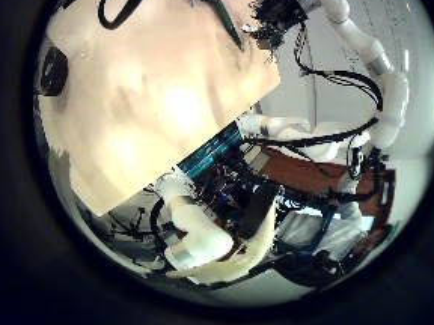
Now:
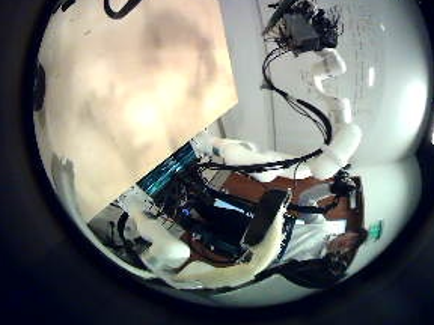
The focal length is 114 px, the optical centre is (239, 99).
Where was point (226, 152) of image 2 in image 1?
[276, 129]
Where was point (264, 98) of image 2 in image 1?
[305, 80]
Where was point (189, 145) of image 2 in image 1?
[234, 124]
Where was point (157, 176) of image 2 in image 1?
[200, 157]
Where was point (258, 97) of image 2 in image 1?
[298, 79]
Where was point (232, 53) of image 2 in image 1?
hidden
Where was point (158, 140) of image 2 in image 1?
[205, 117]
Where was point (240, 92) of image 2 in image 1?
[279, 75]
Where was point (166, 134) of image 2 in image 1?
[212, 111]
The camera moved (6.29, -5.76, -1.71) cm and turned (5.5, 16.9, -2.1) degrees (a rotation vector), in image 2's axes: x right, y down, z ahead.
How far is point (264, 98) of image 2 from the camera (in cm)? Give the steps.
Same point in image 1: (305, 80)
Lens distortion: too large to triangulate
Estimated depth ≈ 124.7 cm
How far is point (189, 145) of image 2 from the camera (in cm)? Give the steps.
Same point in image 1: (234, 124)
Lens distortion: too large to triangulate
Estimated depth ≈ 50.4 cm
